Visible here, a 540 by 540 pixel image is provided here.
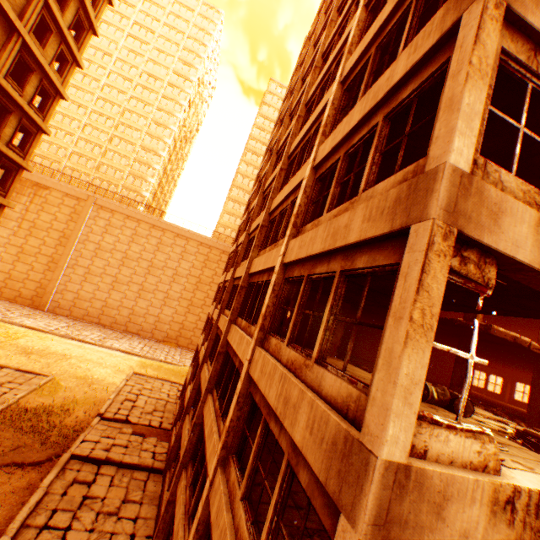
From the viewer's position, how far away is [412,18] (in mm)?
5336

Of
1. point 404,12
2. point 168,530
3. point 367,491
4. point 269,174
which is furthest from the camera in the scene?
point 269,174

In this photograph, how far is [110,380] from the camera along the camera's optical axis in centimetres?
2544

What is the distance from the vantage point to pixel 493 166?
3213 mm

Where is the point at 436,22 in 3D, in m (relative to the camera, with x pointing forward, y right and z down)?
(4.06, 2.51, -3.73)

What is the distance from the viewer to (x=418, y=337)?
2.61 m

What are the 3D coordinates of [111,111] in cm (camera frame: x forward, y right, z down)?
(5253, -3078, -3078)

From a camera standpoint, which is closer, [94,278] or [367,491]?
[367,491]

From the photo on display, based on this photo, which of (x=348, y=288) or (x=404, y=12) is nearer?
(x=404, y=12)

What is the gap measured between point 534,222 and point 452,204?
1.22m

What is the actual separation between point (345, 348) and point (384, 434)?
17407 millimetres

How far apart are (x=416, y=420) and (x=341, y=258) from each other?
102 inches

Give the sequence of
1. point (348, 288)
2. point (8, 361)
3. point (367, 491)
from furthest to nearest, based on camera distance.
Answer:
point (8, 361), point (348, 288), point (367, 491)

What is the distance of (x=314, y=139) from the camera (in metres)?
10.1

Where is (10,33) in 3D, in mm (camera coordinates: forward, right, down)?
(14867, -14286, -13032)

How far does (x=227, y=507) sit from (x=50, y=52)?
87.4ft

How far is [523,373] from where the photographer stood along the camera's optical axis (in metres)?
21.3

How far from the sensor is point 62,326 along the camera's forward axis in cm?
3441

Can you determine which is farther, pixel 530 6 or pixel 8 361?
pixel 8 361

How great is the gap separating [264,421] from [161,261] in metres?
42.9

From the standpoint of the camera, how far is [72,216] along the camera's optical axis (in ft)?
135

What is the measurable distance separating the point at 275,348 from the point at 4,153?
21.8 metres

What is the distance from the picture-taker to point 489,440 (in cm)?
294
